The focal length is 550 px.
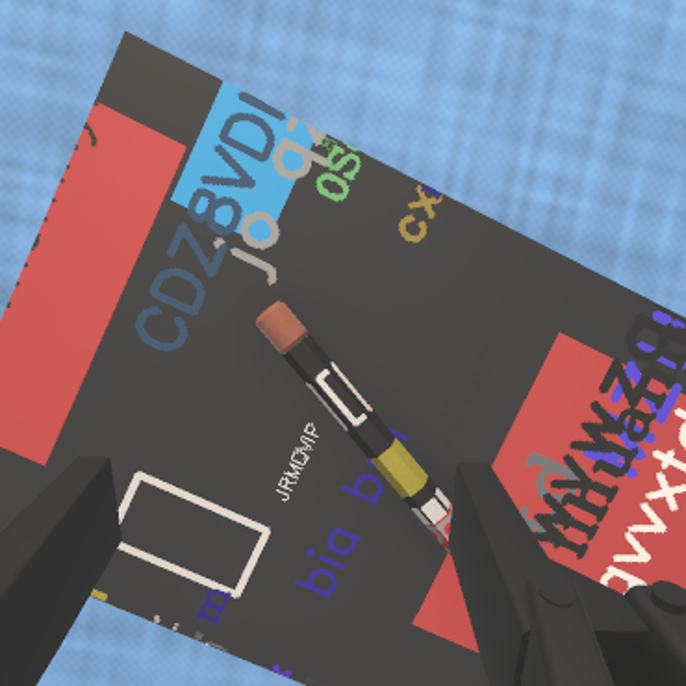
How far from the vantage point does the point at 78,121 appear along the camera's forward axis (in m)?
0.143

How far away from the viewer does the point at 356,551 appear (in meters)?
0.142

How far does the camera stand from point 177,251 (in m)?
0.136

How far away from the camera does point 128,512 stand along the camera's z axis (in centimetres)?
13.8

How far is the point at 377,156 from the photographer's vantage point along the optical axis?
14.8 centimetres

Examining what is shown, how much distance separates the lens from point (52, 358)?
0.136 m

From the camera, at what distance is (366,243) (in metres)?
0.139

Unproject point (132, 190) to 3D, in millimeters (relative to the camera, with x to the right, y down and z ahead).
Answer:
(-51, -37, 135)

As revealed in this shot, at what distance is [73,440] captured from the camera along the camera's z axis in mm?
137
